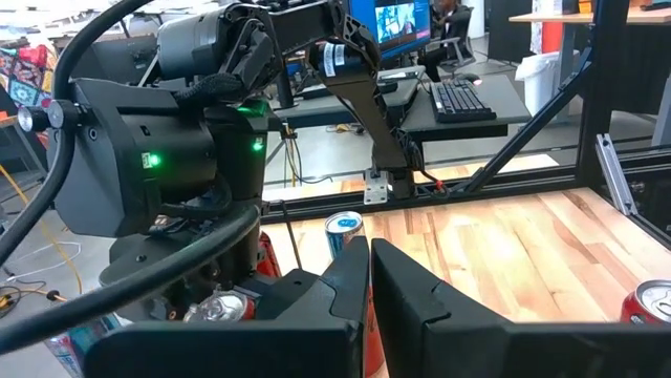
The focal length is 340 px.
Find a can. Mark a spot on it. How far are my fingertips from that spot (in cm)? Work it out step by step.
Where the fingertips would meet: pixel (370, 251), depth ~ 11.0 cm
Can: pixel (343, 222), depth ~ 45.7 cm
Forward = object depth - fingertip depth = 45.7 - 11.0 = 34.7 cm
Right of the fingertips ~ -0.4 cm
Down from the fingertips ~ 2.1 cm
Total distance = sqrt(forward**2 + right**2 + down**2) = sqrt(34.7**2 + (-0.4)**2 + 2.1**2) = 34.8 cm
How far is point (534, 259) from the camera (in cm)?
51.2
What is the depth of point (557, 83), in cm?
296.6
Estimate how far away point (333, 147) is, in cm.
363.0
